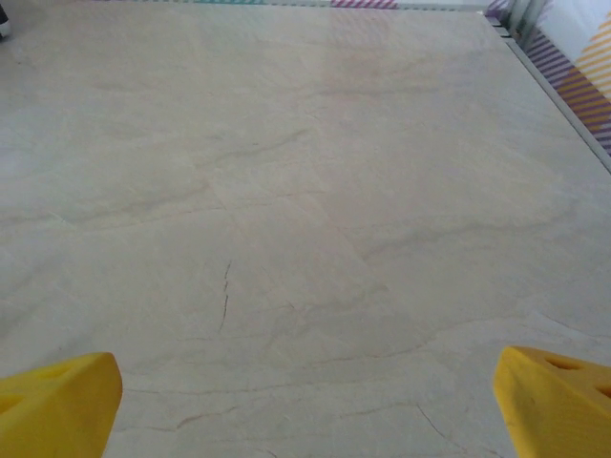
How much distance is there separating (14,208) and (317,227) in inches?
7.74

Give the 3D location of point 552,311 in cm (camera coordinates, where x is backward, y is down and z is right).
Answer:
(-21.6, 4.7, 14.6)

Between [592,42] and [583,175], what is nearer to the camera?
[583,175]

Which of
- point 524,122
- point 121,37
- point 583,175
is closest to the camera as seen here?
point 583,175

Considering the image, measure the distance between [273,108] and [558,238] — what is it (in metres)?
0.238

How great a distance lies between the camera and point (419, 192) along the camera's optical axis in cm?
27.0

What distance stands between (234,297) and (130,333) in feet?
0.186

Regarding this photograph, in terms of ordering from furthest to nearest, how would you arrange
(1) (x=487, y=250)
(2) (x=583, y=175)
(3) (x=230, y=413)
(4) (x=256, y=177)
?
1. (2) (x=583, y=175)
2. (4) (x=256, y=177)
3. (1) (x=487, y=250)
4. (3) (x=230, y=413)

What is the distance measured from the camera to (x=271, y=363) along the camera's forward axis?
0.189 metres

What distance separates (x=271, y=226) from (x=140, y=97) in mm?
182

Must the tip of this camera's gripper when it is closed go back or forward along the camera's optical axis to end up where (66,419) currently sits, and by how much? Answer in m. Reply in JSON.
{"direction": "back", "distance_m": 0.018}

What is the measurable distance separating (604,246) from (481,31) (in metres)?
0.313

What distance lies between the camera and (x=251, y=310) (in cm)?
20.7

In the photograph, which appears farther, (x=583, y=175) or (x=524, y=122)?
(x=524, y=122)

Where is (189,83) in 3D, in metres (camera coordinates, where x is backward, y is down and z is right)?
(-0.340, -0.134, -0.102)

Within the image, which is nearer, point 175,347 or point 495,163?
point 175,347

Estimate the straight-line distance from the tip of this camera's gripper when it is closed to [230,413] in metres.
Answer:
0.101

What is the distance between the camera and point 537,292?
223 millimetres

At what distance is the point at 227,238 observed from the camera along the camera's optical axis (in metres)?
0.236

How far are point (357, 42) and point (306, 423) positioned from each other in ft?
1.250

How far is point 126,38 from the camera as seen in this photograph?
386mm

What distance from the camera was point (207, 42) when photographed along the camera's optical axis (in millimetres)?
390

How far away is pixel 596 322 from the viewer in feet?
0.698

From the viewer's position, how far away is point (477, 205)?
265 mm

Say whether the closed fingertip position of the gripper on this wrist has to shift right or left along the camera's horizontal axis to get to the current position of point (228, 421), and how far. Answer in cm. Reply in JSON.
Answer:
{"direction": "left", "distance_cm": 3.5}

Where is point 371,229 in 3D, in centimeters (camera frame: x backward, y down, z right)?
(-24.6, -0.1, 4.6)

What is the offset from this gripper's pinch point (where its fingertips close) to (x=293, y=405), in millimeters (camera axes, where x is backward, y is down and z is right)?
(-84, 48, -5)
